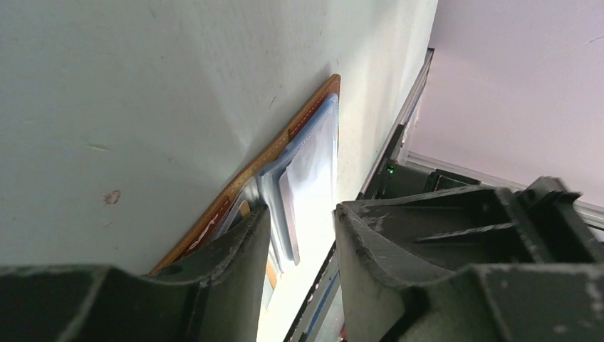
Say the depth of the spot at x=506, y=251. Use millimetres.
It's about 144 millimetres away.

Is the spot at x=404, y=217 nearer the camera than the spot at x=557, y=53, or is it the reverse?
Going with the spot at x=404, y=217.

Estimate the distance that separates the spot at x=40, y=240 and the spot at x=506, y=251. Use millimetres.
That's roughly 173 millimetres.

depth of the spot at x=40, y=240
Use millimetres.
Depth: 63 millimetres.

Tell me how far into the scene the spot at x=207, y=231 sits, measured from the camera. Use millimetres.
Estimated at 110 millimetres.

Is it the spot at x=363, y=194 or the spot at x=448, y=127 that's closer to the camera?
The spot at x=363, y=194 is closest.

